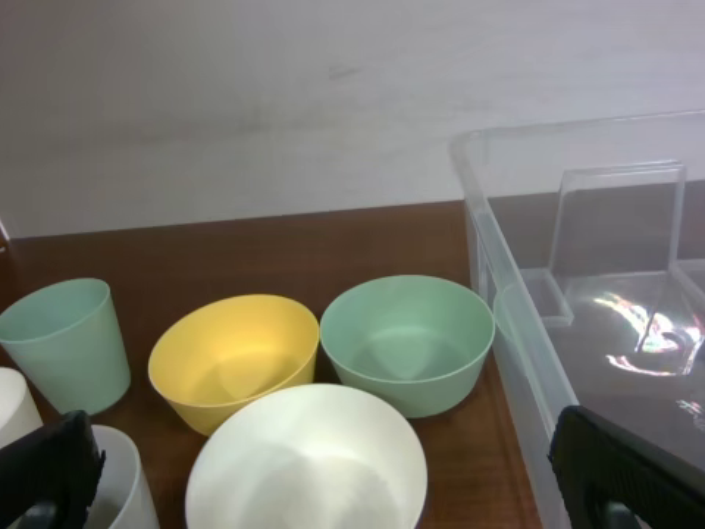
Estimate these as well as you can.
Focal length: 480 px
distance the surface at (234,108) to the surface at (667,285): 49 centimetres
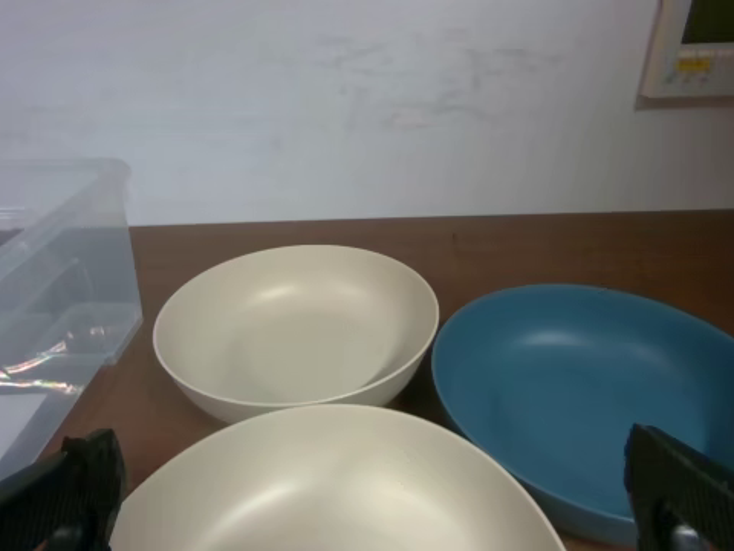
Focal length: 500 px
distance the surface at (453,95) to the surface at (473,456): 43 centimetres
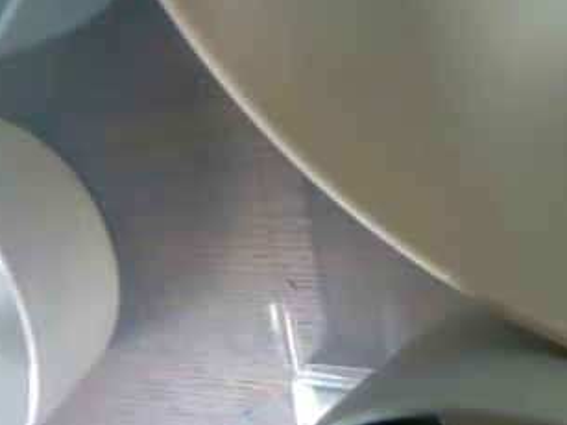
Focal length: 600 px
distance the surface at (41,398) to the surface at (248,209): 8 centimetres
